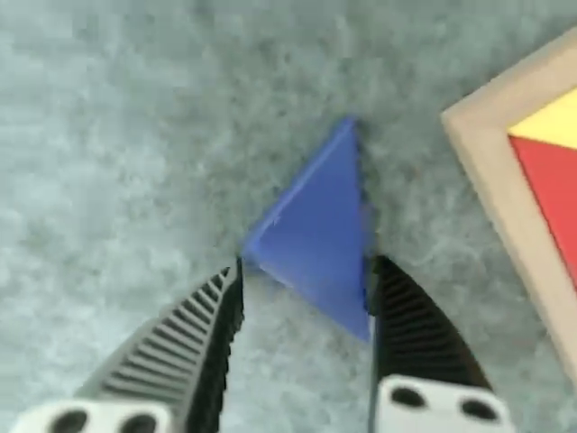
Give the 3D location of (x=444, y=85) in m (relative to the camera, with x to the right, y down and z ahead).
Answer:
(0.040, -0.031, 0.101)

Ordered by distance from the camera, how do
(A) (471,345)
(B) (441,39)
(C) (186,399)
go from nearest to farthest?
(C) (186,399)
(B) (441,39)
(A) (471,345)

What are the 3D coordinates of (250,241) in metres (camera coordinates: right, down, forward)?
(-0.008, 0.008, 0.111)

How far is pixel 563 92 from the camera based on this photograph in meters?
0.096

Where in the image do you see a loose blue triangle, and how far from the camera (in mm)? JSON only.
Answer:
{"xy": [315, 230], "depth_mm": 105}

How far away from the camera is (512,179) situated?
10.4cm

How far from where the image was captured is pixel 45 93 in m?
0.097

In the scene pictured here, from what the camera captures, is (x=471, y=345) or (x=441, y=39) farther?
(x=471, y=345)

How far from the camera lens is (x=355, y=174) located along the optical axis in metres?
0.102

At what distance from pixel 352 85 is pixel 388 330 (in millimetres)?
58

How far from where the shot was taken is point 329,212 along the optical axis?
104mm

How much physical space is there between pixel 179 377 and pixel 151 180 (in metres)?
0.050

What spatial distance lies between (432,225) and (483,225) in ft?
0.047

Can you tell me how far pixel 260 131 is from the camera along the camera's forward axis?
103 millimetres

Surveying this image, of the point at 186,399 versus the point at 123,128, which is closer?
the point at 186,399

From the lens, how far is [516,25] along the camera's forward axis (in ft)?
0.315

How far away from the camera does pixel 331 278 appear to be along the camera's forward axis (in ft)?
0.359

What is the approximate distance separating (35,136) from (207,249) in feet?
0.167
